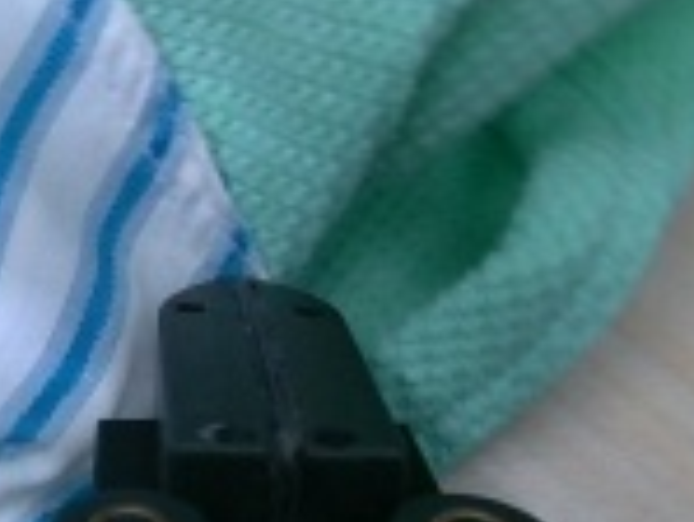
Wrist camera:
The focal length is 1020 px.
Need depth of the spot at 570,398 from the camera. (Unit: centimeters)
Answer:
about 12.5 centimeters
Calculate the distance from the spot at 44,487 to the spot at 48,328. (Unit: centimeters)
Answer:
about 1.5 centimeters
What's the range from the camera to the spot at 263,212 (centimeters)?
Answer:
about 9.9 centimeters
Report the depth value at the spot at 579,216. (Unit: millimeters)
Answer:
about 125 millimeters
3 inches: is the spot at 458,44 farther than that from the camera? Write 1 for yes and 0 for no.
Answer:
1
